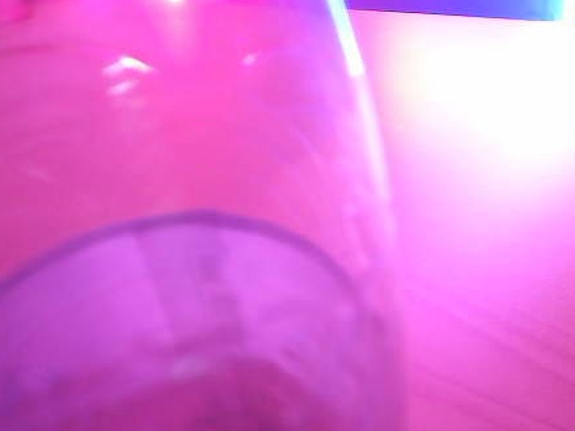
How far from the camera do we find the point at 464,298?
0.835 ft

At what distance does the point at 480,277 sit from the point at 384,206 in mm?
71

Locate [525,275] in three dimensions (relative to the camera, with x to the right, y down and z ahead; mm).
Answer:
(102, 26, 260)

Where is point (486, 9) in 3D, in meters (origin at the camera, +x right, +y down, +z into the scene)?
(0.580, -0.601, 1.758)

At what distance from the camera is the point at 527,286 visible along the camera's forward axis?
255 millimetres

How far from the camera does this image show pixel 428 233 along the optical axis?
294 millimetres

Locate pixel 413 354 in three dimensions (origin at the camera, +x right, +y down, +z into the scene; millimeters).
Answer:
(48, 53, 232)

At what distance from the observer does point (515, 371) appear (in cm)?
22.0

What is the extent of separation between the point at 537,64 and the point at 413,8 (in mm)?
1581

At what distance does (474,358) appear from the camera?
0.227 m

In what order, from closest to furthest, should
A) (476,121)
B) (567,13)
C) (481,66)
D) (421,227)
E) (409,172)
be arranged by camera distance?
(421,227) < (409,172) < (476,121) < (481,66) < (567,13)

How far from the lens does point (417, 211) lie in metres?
0.310

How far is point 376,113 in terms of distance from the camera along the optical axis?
0.411 m

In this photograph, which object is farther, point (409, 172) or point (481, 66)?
point (481, 66)

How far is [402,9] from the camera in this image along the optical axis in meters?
1.934

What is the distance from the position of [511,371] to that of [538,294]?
4.4 centimetres

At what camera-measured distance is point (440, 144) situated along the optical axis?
36.3 cm

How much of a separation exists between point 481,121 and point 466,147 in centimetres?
3.5

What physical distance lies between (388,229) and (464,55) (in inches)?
9.38

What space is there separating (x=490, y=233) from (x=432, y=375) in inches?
3.62

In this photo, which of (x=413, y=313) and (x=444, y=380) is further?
(x=413, y=313)

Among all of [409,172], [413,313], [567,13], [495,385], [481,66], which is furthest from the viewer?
[567,13]
